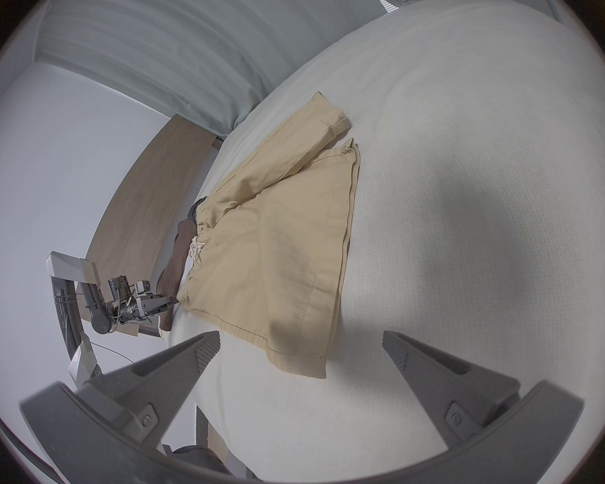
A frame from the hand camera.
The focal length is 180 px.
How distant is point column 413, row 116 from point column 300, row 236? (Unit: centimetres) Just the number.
17.5
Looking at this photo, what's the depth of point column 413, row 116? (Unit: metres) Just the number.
0.142
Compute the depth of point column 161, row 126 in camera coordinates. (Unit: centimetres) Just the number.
95.4
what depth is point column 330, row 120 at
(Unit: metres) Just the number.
0.193
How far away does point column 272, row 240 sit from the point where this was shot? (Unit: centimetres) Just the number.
18.6
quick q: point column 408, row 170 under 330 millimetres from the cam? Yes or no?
yes
